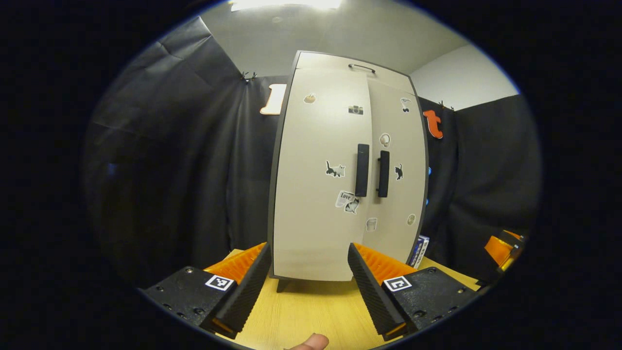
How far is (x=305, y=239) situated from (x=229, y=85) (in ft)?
3.399

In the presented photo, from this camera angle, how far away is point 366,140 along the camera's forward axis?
368mm

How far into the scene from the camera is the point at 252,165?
0.879 m

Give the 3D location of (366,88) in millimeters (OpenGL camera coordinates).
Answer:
(171, 303, -381)

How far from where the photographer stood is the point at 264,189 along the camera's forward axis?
872 mm

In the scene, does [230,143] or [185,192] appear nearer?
[185,192]

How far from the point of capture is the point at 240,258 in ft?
0.327

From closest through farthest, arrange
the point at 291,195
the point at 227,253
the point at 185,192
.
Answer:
the point at 291,195, the point at 185,192, the point at 227,253

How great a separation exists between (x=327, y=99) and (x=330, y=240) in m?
0.429

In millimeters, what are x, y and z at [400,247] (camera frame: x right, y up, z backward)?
(305, -274, -406)

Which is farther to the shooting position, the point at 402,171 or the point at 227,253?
the point at 227,253

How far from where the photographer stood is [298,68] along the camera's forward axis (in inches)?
15.91

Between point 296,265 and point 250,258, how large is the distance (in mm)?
336

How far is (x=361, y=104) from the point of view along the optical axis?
0.377 meters

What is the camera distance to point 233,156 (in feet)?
2.881

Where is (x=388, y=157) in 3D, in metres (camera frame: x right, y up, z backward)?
(0.213, 0.058, -0.378)

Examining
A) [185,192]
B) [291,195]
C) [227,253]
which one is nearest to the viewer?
[291,195]

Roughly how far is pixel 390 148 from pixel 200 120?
82.8cm

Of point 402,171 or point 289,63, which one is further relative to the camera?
point 289,63

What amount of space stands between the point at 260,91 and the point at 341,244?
1135 millimetres

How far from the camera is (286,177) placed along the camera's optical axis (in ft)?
1.254

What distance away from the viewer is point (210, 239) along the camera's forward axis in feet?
2.257

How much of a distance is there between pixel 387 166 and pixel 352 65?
0.445 metres
